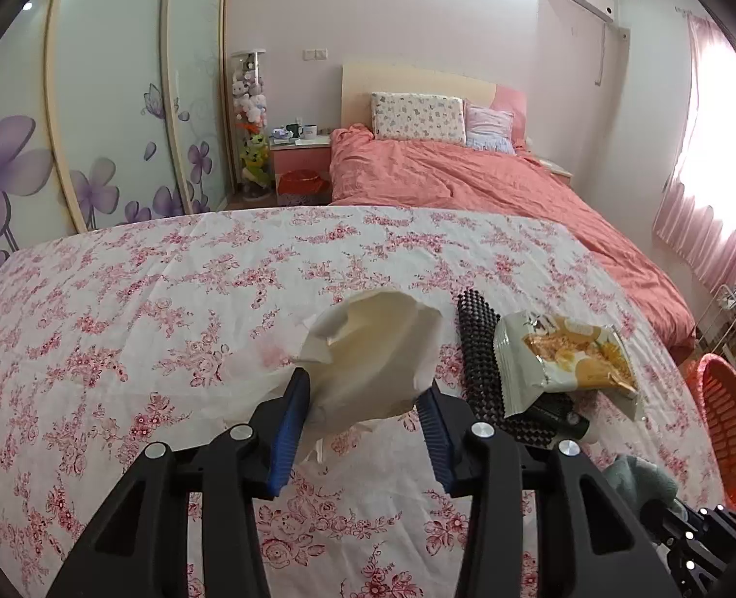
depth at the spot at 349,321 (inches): 5
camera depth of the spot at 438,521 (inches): 5
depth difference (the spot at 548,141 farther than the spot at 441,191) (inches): 40
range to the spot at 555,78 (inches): 68
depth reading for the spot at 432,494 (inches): 5
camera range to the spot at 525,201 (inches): 48
